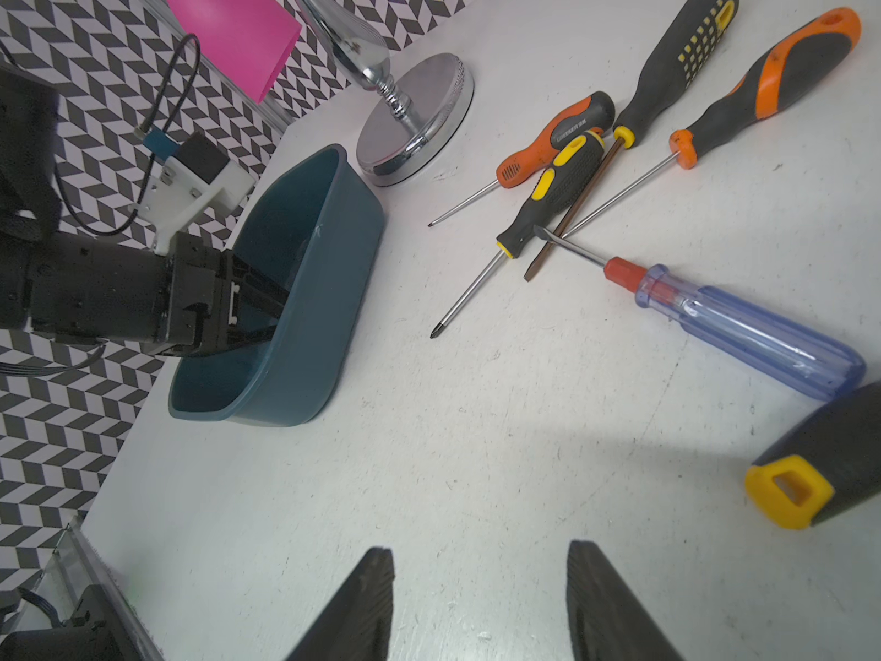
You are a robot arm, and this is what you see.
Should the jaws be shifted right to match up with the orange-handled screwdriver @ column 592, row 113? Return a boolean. true
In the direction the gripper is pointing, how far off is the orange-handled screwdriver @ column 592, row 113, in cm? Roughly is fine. 20 centimeters from the fingertips.
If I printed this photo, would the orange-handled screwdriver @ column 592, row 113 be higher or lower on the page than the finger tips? The orange-handled screwdriver @ column 592, row 113 is higher in the photo.
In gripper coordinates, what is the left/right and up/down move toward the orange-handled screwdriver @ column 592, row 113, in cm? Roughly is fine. The gripper should go 8 centimeters right and 10 centimeters up.
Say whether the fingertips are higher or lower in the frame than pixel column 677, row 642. In the frame, the fingertips appear higher than pixel column 677, row 642.
